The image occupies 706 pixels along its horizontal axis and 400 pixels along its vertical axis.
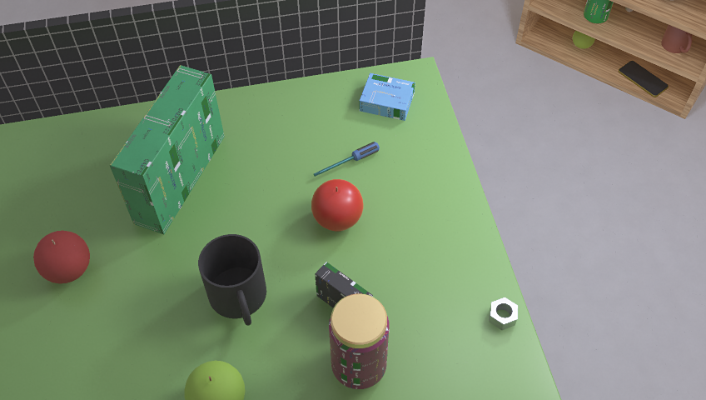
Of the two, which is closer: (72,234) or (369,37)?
(72,234)

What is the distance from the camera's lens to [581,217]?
7.678 ft

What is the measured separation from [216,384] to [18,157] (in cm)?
59.2

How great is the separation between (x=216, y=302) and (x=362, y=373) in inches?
9.53

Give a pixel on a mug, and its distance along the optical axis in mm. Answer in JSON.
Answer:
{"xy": [230, 269], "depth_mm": 1255}

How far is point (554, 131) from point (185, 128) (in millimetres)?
1550

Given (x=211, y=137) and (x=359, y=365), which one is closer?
(x=359, y=365)

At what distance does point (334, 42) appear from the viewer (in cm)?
158.7

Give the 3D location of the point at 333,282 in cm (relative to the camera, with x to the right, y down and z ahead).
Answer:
(-2.8, 11.8, 116.8)

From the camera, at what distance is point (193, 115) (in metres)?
1.268

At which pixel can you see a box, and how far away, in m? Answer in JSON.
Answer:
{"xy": [387, 97], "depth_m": 1.425}

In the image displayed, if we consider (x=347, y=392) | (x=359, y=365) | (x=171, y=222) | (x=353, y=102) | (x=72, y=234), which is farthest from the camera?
(x=353, y=102)

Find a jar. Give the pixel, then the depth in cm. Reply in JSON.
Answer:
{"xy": [359, 341], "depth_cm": 102.9}

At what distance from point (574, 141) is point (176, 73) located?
1550 millimetres

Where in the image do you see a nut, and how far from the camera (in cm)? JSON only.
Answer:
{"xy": [506, 307], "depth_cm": 120.7}

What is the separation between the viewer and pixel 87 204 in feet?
4.369

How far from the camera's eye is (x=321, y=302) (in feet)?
4.019

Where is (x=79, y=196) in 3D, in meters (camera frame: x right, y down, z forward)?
(-0.451, -0.006, 1.341)

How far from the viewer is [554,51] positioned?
2700 millimetres

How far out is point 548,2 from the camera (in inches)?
102.69

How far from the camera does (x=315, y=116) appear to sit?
4.719ft
